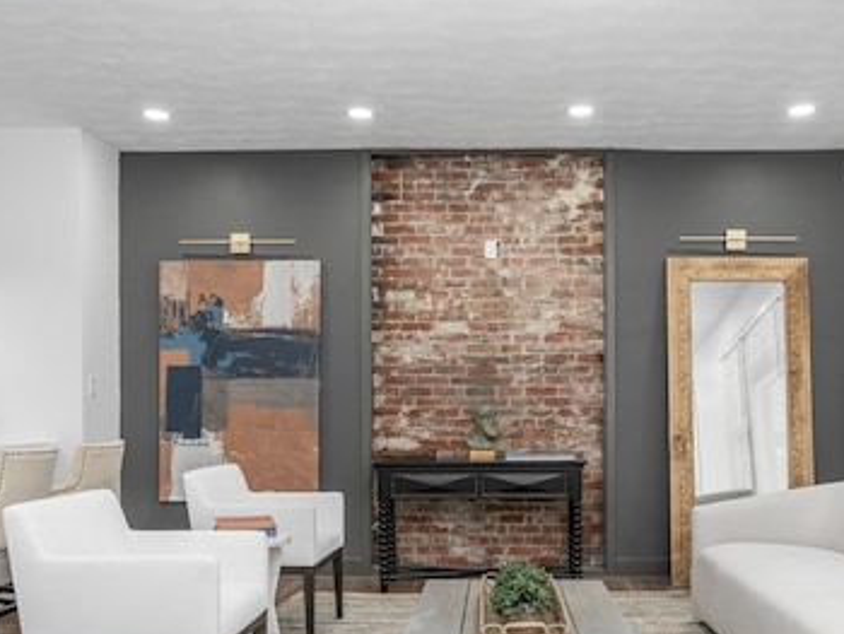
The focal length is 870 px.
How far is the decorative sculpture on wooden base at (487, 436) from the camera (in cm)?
538.3
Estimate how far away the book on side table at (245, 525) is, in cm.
361.5
